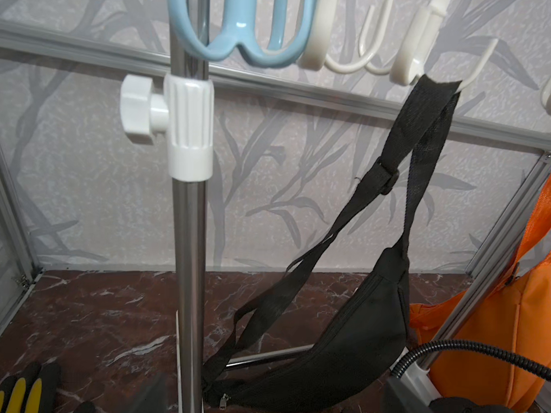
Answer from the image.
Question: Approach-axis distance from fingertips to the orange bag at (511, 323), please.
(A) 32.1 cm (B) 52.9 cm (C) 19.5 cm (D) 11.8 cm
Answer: C

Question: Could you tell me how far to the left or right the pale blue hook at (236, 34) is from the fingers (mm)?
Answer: 18 mm to the left

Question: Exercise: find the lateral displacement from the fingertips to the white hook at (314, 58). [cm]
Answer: 2.0 cm to the right

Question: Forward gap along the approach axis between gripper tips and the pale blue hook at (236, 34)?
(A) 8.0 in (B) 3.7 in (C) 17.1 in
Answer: B

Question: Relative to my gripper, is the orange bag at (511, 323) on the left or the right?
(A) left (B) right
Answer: B

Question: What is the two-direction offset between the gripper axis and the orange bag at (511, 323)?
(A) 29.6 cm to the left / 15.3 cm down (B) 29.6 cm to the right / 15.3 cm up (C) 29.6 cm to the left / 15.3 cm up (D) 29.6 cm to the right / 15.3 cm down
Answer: D

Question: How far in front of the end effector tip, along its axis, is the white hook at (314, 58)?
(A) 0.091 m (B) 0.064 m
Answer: A

